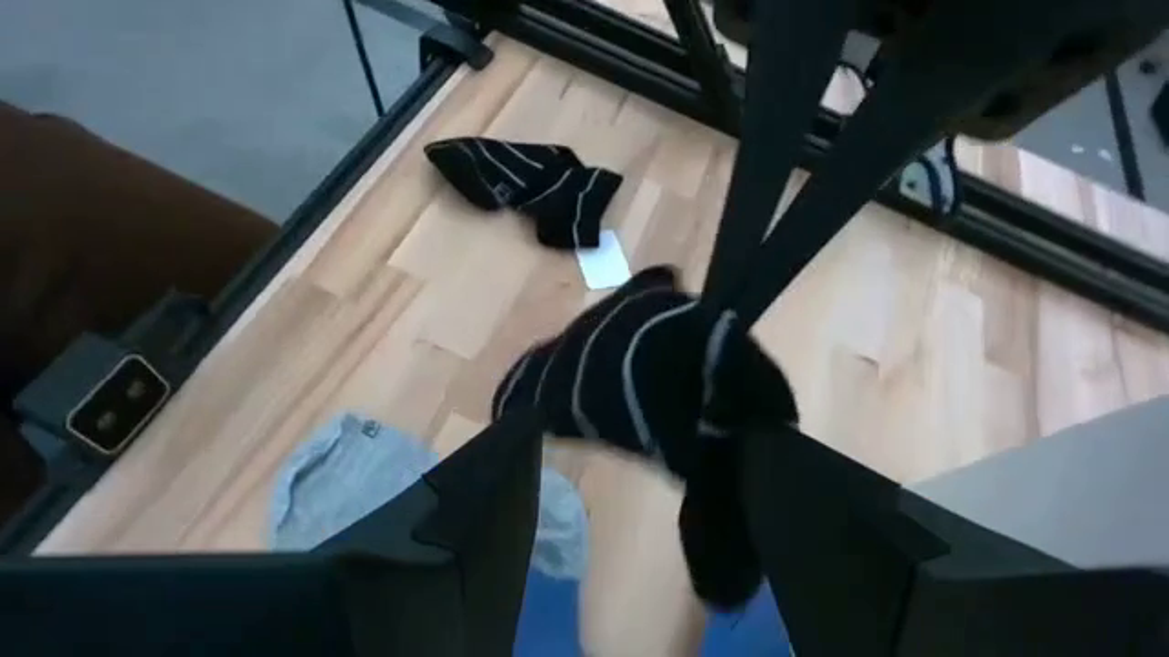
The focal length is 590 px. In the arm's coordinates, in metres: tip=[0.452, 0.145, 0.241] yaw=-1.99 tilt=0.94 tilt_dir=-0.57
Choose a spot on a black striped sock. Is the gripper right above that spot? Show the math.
Black striped sock: pixel (629, 373)
Going straight down, the gripper lands at: (640, 436)
Offset right in the picture ≈ -0.003 m
Offset up in the picture ≈ 0.012 m
Picture right, in the arm's axes = (cos(yaw), sin(yaw)) = (cos(-1.99), sin(-1.99)) = (-0.407, -0.913)
Picture up, in the arm's axes = (-sin(yaw), cos(yaw)) = (0.913, -0.407)
Move = offset right × picture right + offset up × picture up = -0.003 × (-0.407, -0.913) + 0.012 × (0.913, -0.407) = (0.012, -0.002) m
Target = tip + move = (0.452, 0.145) + (0.012, -0.002) = (0.464, 0.143) m
Distance to move = √(0.012² + (-0.002)²) = 0.012 m
Lined up (within 0.02 m)? 0.012 < 0.02, so yes
